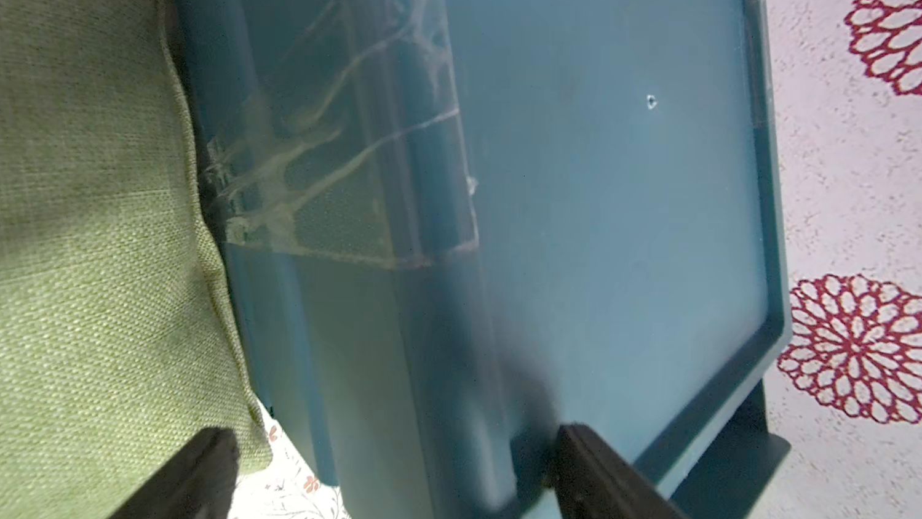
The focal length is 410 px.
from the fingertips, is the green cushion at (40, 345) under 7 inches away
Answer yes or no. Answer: Yes
